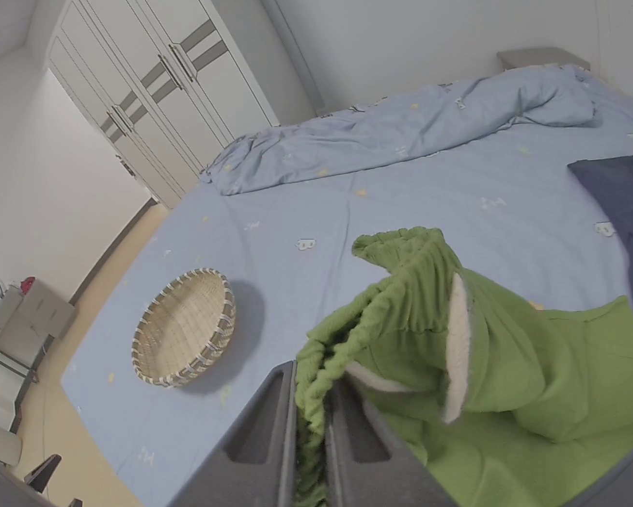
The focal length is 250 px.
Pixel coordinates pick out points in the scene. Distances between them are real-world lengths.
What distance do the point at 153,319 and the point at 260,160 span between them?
2.273 feet

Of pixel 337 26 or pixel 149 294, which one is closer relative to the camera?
pixel 149 294

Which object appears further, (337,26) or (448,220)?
(337,26)

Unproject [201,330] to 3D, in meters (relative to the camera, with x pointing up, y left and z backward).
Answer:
(-0.182, 0.267, -0.543)

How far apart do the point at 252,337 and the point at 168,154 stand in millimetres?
1769

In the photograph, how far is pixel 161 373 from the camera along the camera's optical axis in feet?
1.557

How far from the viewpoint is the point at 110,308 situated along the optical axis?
0.819 meters

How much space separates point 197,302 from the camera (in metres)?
0.589

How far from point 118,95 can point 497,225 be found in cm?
218.4

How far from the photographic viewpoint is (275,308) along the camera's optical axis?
497 mm

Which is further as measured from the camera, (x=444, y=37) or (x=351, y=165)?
(x=444, y=37)

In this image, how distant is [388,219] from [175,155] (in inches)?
69.16

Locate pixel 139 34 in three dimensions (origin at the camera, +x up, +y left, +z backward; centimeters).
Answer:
(119.4, 96.4, -88.7)

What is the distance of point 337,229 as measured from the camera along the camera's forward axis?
1.865 ft

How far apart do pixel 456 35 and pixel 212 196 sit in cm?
154.0

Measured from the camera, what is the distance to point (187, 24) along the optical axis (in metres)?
0.837

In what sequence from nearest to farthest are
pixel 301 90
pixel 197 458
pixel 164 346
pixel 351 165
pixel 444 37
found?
pixel 197 458 < pixel 164 346 < pixel 351 165 < pixel 444 37 < pixel 301 90

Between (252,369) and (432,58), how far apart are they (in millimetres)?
1677

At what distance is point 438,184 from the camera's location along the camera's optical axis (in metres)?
0.522

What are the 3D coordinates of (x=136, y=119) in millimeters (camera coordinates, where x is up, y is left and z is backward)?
(957, 1299, -1409)

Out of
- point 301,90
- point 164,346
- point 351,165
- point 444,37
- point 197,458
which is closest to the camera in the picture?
point 197,458

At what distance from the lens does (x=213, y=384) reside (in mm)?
435

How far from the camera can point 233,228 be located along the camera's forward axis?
0.771 metres
